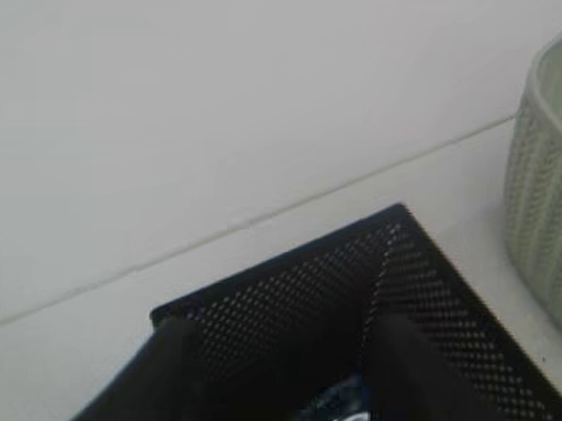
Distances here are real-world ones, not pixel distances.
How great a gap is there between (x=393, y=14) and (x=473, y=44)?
0.049 metres

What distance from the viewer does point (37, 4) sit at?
39.5 cm

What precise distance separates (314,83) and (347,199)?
78 millimetres

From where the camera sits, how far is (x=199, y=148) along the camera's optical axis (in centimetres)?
33.2

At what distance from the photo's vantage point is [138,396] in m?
0.091

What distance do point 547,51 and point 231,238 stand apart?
14.5cm

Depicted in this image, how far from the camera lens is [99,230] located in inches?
11.87

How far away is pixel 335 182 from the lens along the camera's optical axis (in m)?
0.322

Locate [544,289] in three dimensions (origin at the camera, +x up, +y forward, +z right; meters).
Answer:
(-0.030, 0.269, 0.100)

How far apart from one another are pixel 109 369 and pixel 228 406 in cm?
7.8

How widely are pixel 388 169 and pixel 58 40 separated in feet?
0.638

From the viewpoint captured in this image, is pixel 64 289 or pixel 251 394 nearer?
pixel 251 394

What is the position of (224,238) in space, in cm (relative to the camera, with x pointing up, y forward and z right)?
(-1.2, 30.1, -2.4)

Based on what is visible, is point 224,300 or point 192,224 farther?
point 192,224

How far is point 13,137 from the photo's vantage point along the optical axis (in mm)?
333

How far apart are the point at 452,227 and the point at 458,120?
0.068 m

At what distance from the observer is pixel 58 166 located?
322 mm

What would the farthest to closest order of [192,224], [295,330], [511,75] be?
[511,75] > [192,224] > [295,330]

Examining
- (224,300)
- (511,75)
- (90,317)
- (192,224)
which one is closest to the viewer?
(224,300)

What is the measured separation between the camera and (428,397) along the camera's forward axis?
91 mm

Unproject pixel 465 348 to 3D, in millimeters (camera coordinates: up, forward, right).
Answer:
(-34, 174, 45)

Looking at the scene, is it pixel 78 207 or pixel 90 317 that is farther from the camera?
pixel 78 207

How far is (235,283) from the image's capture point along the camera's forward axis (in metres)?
0.163
